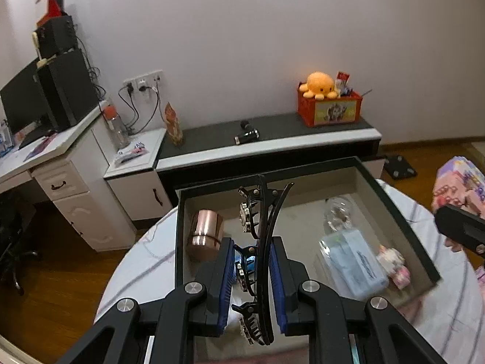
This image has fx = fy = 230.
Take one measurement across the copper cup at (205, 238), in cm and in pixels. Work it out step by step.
True size ≈ 7.0 cm
Opposite edges: (199, 261), (213, 210)
Apparent size = √((213 − 199)² + (261 − 210)²) = 53 px
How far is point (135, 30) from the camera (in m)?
0.866
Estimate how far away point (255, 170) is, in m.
1.099
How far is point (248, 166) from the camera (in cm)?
108.2
